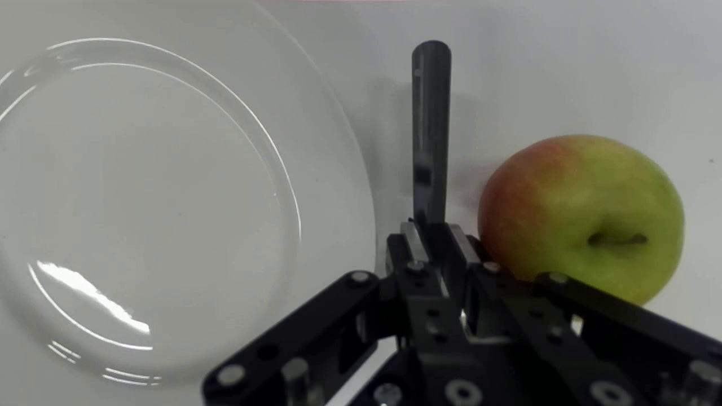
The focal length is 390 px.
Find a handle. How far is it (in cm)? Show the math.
Location: (431, 141)
Opposite edges: (431, 40), (431, 223)
Span in the image = 223 - 40 = 183 px
True span ≈ 7.7 cm
Distance from the camera = focal length · true span / span in the image = 390 · 7.7 / 183 = 16.4 cm
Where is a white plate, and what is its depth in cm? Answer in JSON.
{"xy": [333, 225], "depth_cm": 19.6}
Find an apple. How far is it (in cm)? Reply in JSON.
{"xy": [581, 220], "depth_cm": 12.7}
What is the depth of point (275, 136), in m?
0.19
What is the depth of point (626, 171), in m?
0.13
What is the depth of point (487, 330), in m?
0.11
